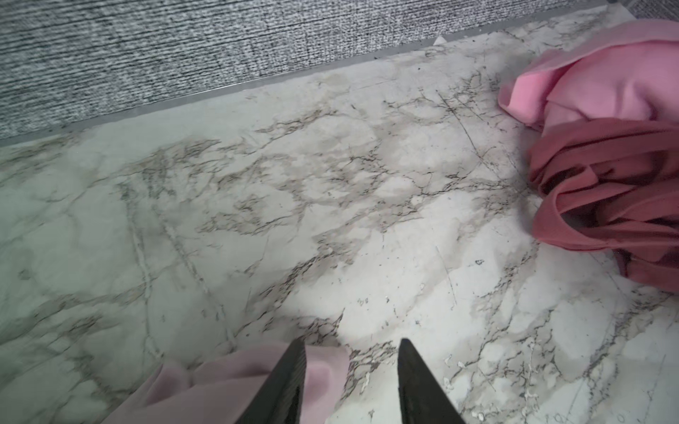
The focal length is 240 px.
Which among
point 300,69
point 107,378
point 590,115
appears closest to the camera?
point 107,378

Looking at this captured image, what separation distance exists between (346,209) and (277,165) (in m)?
0.091

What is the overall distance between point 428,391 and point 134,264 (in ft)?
0.886

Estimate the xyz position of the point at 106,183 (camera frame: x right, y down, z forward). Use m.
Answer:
(-0.253, -0.034, 0.247)

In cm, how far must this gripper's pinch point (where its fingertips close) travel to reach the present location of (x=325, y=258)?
13.9

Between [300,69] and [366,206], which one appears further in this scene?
[300,69]

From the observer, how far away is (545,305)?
22.4cm

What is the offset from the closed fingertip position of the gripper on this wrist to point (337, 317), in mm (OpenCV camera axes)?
(-9, 33, 119)

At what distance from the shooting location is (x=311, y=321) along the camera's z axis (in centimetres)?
21.0

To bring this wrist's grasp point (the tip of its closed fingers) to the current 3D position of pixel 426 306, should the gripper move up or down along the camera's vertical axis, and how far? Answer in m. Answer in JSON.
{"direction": "down", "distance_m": 0.026}

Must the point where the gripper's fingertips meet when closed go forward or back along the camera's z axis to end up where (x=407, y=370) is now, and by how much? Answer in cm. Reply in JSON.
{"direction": "back", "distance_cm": 1.7}

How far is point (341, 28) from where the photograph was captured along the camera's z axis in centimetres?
31.9

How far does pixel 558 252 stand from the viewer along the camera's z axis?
24.2cm

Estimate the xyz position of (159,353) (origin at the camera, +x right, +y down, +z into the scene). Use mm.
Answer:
(-158, 106, 197)

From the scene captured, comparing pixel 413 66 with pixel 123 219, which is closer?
pixel 123 219

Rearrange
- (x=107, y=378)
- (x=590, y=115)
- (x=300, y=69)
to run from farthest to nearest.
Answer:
(x=300, y=69) > (x=590, y=115) > (x=107, y=378)

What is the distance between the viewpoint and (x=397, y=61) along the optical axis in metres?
0.327

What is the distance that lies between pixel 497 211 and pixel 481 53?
0.758 feet

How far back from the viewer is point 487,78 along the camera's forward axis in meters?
0.323

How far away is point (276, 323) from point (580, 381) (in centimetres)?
26.7

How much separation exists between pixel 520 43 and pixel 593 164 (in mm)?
230

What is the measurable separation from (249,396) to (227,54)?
0.343 metres

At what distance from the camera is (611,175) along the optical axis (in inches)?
8.64

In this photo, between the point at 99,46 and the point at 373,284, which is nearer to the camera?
the point at 373,284

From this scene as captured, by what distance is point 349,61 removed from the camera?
1.075ft

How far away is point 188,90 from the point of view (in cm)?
31.3

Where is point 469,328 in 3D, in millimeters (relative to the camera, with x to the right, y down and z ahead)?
(109, 94, 214)
